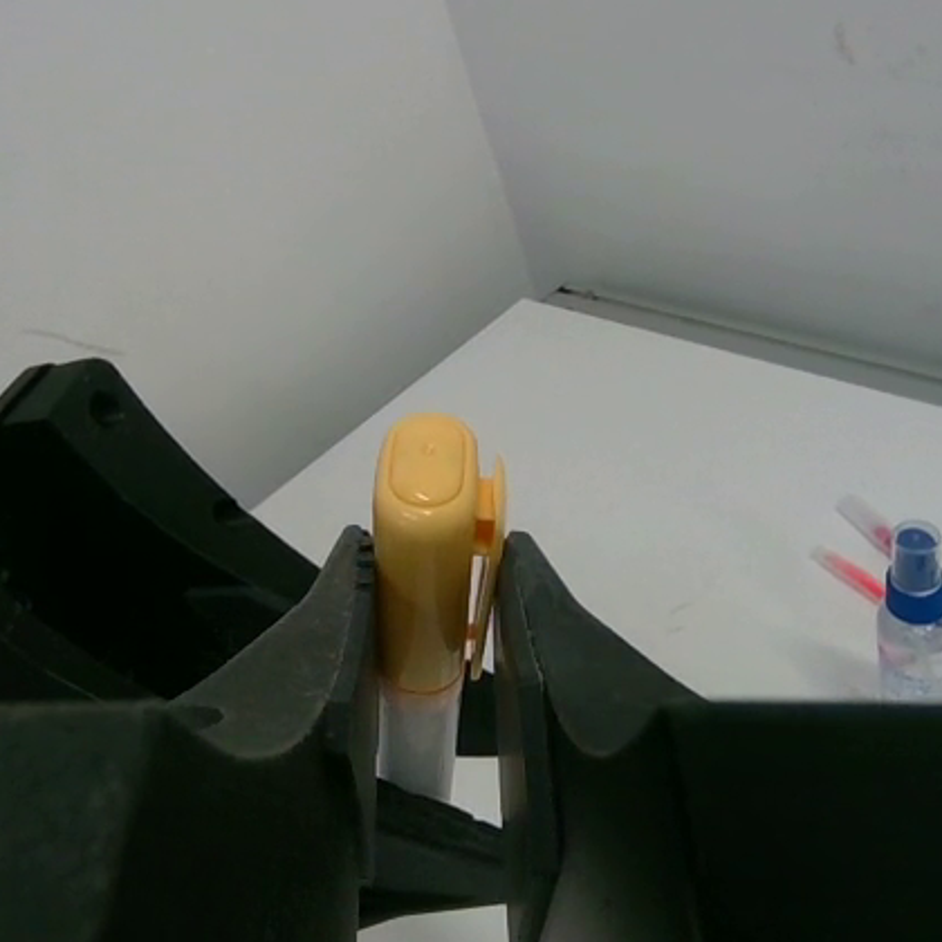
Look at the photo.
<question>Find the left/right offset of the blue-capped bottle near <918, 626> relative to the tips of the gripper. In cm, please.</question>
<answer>right 18.5 cm</answer>
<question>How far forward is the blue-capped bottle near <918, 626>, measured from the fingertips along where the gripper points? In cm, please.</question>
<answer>~8.5 cm</answer>
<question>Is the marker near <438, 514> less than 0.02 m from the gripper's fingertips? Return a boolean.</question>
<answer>false</answer>
